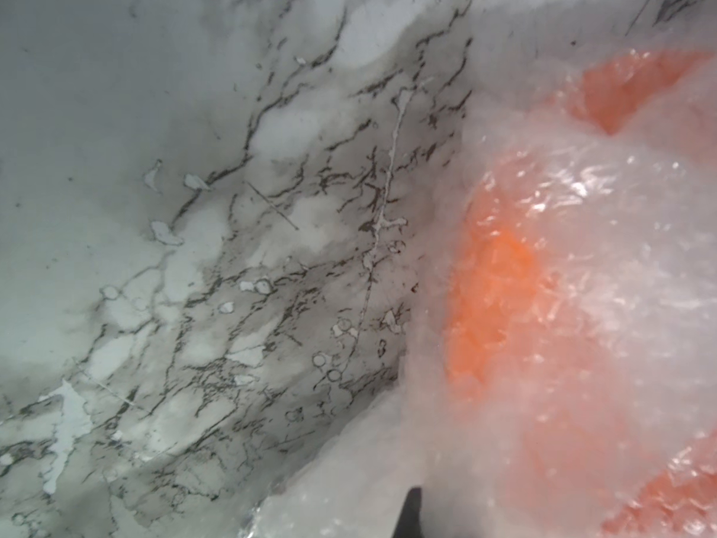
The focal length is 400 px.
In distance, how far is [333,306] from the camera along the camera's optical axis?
0.143m

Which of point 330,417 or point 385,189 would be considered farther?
point 330,417

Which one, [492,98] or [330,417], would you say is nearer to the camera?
[492,98]

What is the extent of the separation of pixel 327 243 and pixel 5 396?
12.0 centimetres

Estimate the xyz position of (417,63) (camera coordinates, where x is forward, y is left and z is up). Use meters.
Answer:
(0.118, -0.018, 0.056)

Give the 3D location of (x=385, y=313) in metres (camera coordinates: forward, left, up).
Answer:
(0.143, -0.011, -0.015)

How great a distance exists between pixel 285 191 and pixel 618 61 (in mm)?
110

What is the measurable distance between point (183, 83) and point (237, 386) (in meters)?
0.094

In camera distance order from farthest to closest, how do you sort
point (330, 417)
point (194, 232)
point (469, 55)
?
point (330, 417) > point (194, 232) > point (469, 55)

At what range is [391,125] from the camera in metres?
0.124

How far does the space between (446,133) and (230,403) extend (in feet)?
0.388

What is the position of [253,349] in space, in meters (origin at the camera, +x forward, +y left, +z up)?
(0.149, 0.036, -0.027)

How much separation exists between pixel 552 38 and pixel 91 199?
14.5 cm

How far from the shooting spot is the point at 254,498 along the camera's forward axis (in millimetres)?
169

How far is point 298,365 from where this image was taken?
15.0cm

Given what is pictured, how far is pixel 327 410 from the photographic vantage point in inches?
6.16

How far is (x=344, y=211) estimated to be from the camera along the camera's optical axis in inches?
5.21

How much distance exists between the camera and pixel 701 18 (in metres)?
0.108

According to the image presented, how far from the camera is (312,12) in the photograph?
0.379ft

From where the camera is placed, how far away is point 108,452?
16.3 centimetres

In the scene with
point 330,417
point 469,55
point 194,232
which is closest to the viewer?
point 469,55

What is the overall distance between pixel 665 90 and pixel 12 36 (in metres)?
0.184
